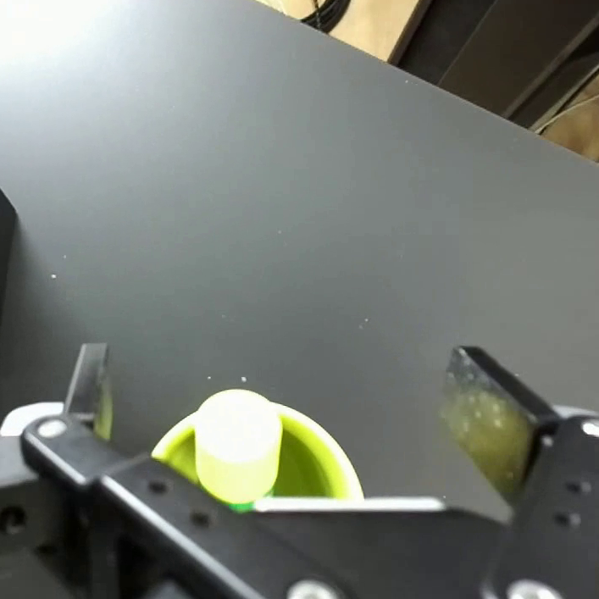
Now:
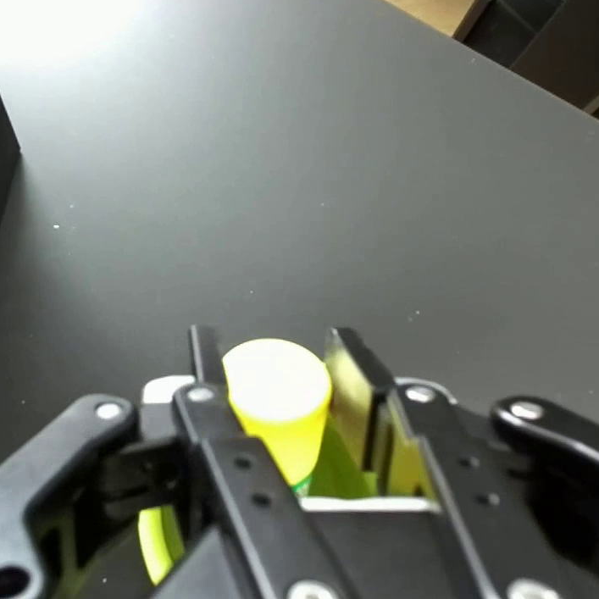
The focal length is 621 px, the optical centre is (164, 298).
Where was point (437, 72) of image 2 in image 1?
[374, 98]
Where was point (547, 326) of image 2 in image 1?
[479, 321]
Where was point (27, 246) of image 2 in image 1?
[31, 296]
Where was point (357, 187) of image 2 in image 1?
[308, 214]
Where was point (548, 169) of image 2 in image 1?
[476, 179]
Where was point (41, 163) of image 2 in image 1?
[35, 221]
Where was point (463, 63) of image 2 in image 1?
[397, 87]
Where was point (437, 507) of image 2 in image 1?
on the gripper
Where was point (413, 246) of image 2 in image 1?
[360, 261]
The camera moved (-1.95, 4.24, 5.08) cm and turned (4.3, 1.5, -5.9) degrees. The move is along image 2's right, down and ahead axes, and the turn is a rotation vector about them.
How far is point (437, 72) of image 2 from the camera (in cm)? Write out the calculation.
In image 1: (374, 98)
Lens distortion: small
Without the rotation = (374, 98) rotated by (-4.3, -1.5, 5.9) degrees = (369, 171)
Parallax in y = 171 - 72 = 99 px
Pixels from centre = 171 - 298 = -127 px
Depth = (focal length * move down - pixels from centre * move ahead) / parallax = (621 * 4.24 - (-127) * 5.08) / 99 = (2633.04 - (-645.16)) / 99 = 3278.2 / 99 = 33.1 cm
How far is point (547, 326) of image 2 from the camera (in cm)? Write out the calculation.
In image 1: (479, 321)
Lens distortion: small
Without the rotation = (479, 321) rotated by (-4.3, -1.5, 5.9) degrees = (455, 399)
Parallax in x = 455 - 547 = -92 px
Pixels from centre = 455 - 164 = 291 px
Depth = (focal length * move right - pixels from centre * move ahead) / parallax = (621 * (-1.95) - 291 * 5.08) / (-92) = (-1210.95 - 1478.28) / (-92) = -2689.23 / (-92) = 29.2 cm
